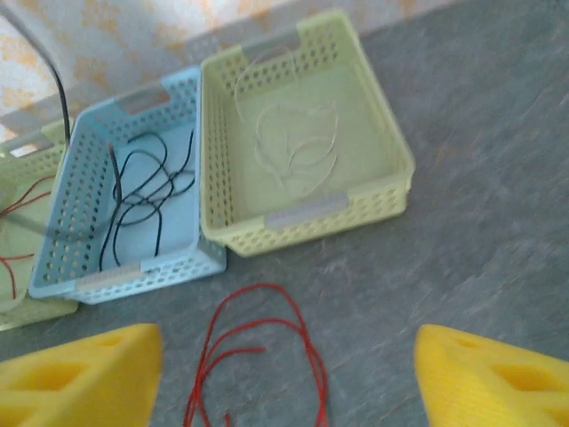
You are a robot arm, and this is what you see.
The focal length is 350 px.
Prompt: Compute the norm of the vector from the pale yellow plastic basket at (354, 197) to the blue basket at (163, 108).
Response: 0.361m

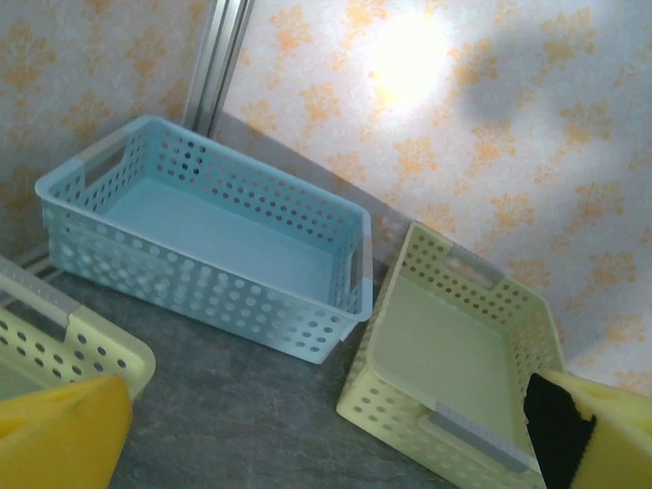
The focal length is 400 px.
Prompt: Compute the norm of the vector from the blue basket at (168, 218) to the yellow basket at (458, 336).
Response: 0.396m

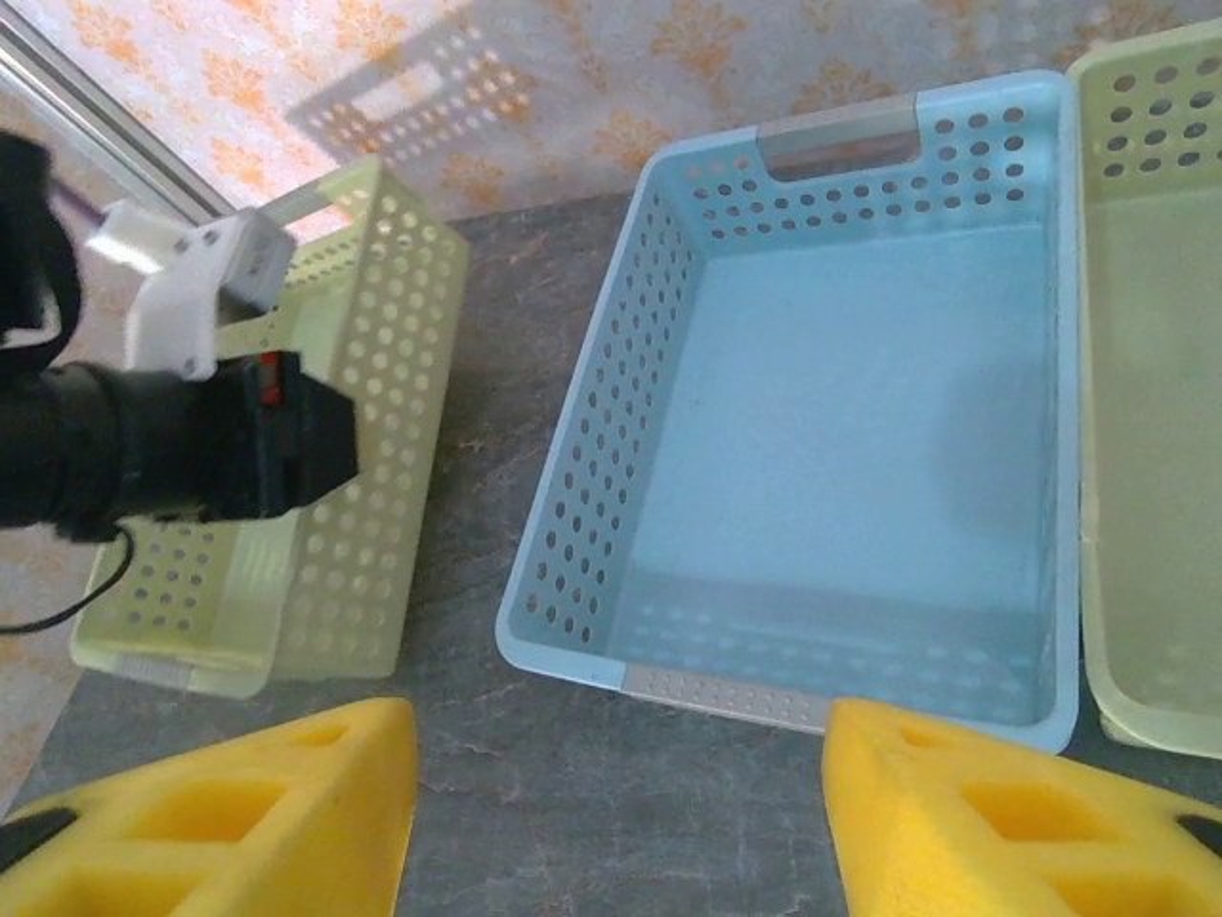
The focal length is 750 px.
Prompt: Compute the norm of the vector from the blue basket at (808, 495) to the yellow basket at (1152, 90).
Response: 0.234m

